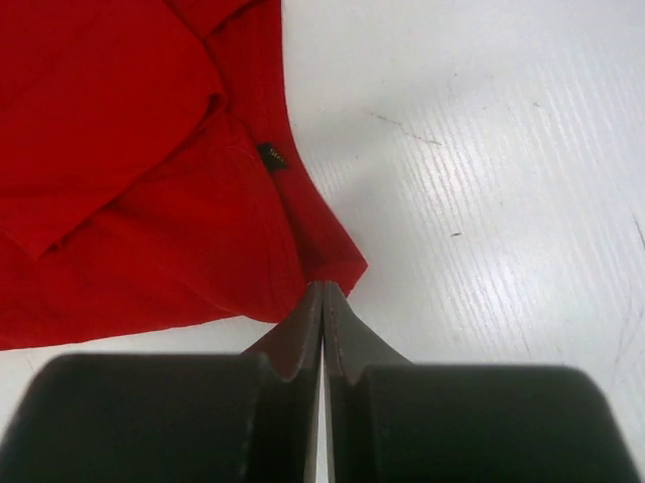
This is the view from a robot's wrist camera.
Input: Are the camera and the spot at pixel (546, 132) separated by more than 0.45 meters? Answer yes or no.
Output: no
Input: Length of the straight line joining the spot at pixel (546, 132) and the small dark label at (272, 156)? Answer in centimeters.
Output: Straight line: 14.3 centimeters.
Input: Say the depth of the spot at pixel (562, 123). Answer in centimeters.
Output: I'd estimate 19.7 centimeters.
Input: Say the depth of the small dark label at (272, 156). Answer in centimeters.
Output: 21.6 centimeters from the camera.
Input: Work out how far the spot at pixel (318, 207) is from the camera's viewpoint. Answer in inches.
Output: Close to 8.6 inches.
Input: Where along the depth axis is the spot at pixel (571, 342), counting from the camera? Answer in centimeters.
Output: Looks like 21.6 centimeters.
